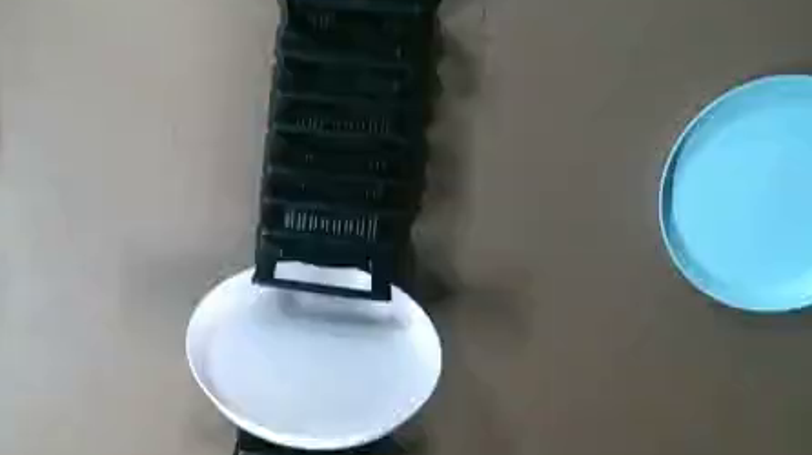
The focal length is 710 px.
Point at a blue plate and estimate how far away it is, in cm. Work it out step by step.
Pixel: (772, 195)
Endpoints: (773, 77), (773, 310)
Size in pixels = 310 - 77 = 233 px
Real size: about 18.6 cm
Distance = focal length * real size / size in pixels = 710 * 18.6 / 233 = 56.7 cm
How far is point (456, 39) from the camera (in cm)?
55.8
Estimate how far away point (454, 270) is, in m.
0.590
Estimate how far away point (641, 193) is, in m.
0.569
